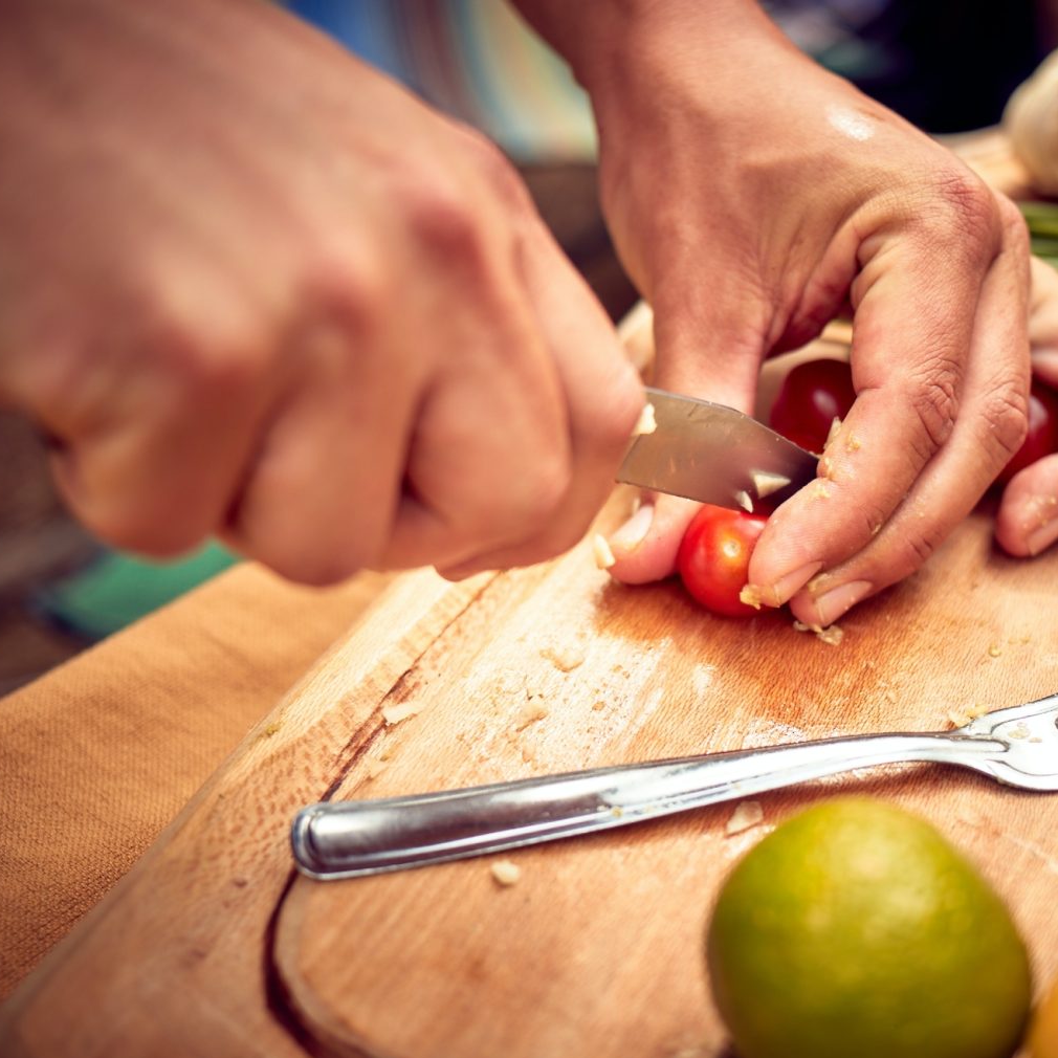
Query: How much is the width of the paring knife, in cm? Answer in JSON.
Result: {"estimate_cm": 2.2}
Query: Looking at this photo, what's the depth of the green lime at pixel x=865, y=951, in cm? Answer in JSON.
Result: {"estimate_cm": 20.0}
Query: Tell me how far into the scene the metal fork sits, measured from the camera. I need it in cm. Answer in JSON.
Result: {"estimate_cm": 25.9}
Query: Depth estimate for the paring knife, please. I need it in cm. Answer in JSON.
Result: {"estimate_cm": 29.8}
